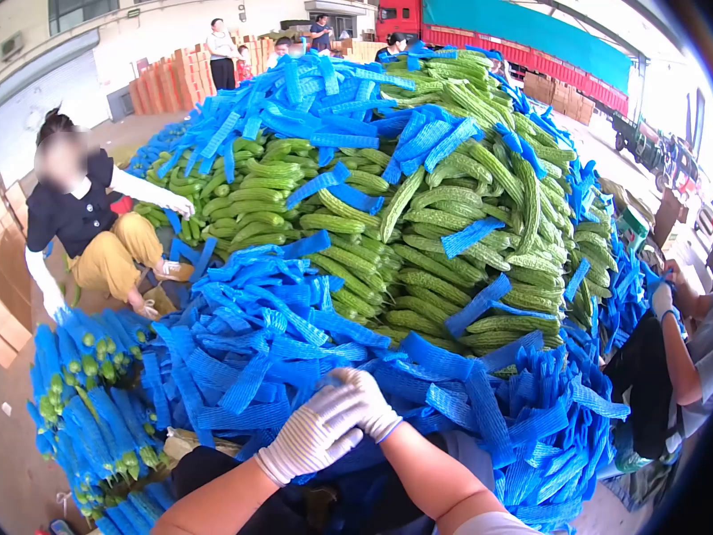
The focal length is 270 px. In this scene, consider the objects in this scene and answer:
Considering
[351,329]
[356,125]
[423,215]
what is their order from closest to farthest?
[351,329] → [423,215] → [356,125]

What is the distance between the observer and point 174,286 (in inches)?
38.65

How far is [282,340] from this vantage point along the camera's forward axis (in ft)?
1.99

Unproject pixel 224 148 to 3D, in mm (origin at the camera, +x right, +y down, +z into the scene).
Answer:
(-536, -498, 965)

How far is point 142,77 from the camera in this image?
9.877 ft

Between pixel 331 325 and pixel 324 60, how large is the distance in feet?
3.31

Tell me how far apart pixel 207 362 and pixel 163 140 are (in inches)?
91.77

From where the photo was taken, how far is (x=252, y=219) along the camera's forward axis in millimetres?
969

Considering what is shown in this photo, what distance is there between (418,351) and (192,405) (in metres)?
0.58

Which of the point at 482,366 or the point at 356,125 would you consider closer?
the point at 482,366

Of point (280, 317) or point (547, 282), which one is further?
point (547, 282)

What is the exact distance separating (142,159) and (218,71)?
1.60m

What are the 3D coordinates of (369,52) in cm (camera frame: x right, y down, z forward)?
(41.7, -422.1, 418.6)

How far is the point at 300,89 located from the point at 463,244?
0.83 metres

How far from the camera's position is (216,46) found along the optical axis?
6.927ft

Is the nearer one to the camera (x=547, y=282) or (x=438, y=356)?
(x=438, y=356)

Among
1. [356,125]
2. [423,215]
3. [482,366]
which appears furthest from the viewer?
[356,125]

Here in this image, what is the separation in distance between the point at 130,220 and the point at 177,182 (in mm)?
495

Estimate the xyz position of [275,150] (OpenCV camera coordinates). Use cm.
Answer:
(-27.8, -41.4, 87.0)

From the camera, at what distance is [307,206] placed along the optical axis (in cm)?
92.3

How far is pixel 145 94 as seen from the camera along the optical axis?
3.30 metres

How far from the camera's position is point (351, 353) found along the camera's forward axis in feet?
2.12

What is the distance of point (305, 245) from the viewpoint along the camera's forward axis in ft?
2.91
